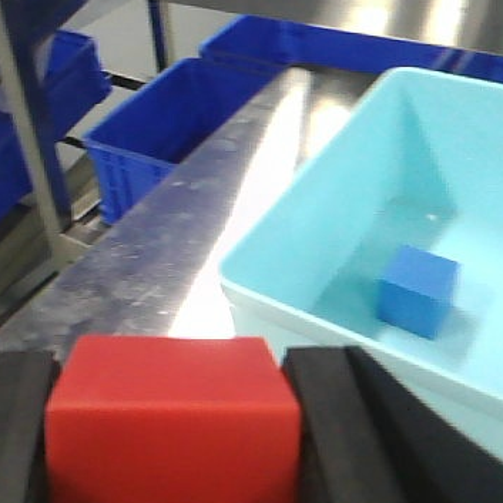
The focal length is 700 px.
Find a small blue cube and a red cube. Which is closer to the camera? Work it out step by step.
Small blue cube: pixel (421, 289), depth ~ 39.7 cm
Red cube: pixel (171, 433), depth ~ 9.4 cm
Compare the depths: 9.4 < 39.7
Closer: red cube
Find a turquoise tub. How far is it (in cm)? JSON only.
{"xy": [354, 201], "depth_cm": 46.1}
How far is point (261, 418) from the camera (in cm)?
9.4
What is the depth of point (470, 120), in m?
0.46
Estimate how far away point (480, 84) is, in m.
0.45
